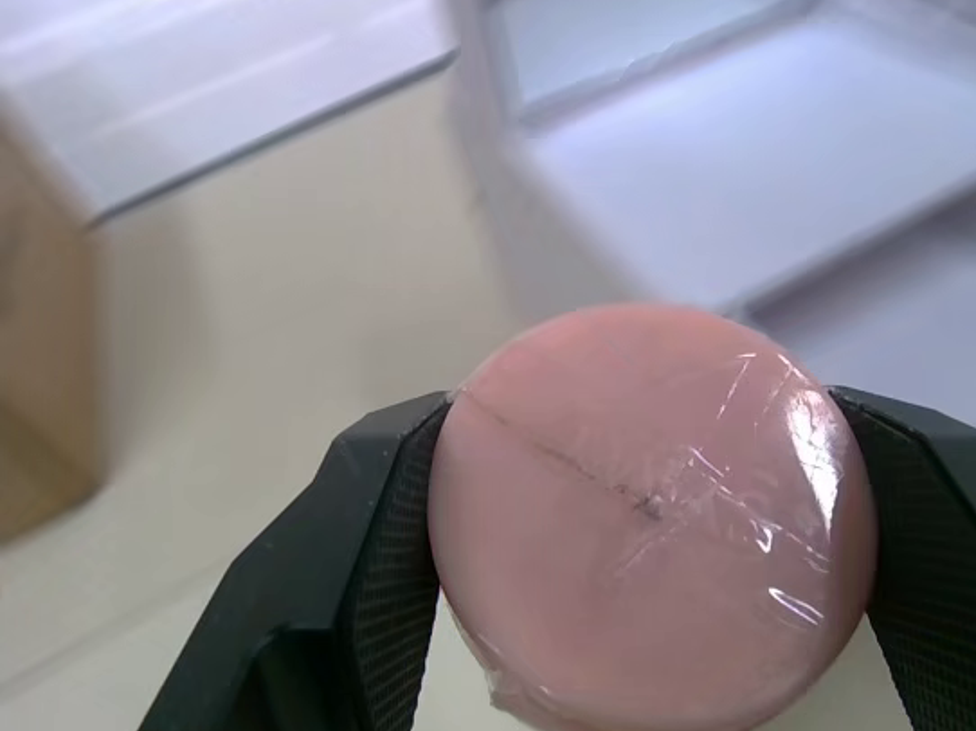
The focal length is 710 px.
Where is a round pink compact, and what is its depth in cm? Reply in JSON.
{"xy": [654, 524], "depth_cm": 7.6}
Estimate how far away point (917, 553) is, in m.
0.072
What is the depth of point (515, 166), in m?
0.275
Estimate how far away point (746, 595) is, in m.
0.073
